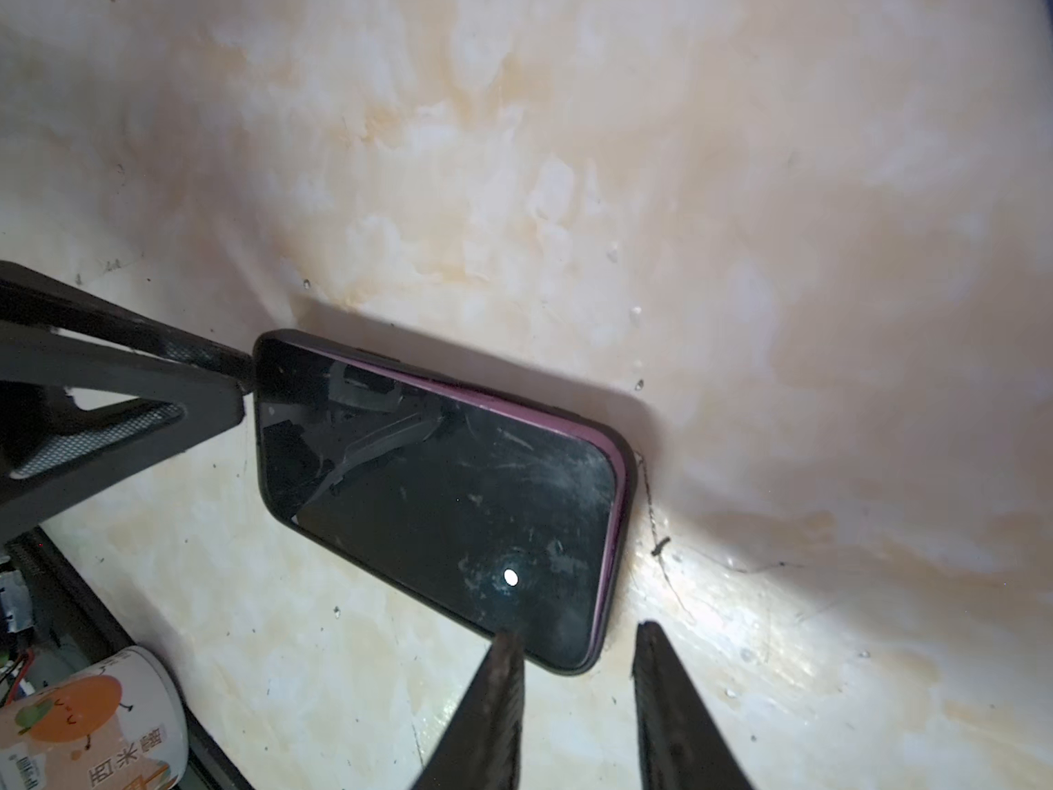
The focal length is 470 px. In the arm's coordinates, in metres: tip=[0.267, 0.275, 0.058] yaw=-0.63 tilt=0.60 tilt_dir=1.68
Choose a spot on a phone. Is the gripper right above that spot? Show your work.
Phone: pixel (468, 490)
Spot straight below the gripper: (635, 563)
Offset right in the image ≈ -0.051 m
Offset up in the image ≈ 0.017 m
Image right, in the arm's axes = (cos(yaw), sin(yaw)) = (cos(-0.63), sin(-0.63)) = (0.808, -0.589)
Image up, in the arm's axes = (-sin(yaw), cos(yaw)) = (0.589, 0.808)
Move = offset right * image right + offset up * image up = -0.051 * (0.808, -0.589) + 0.017 * (0.589, 0.808) = (-0.031, 0.044) m
Target = tip + move = (0.267, 0.275) + (-0.031, 0.044) = (0.236, 0.319) m
Distance to move = sqrt((-0.031)^2 + 0.044^2) = 0.054 m
Lined up (within 0.02 m)? 0.054 >= 0.02, so no
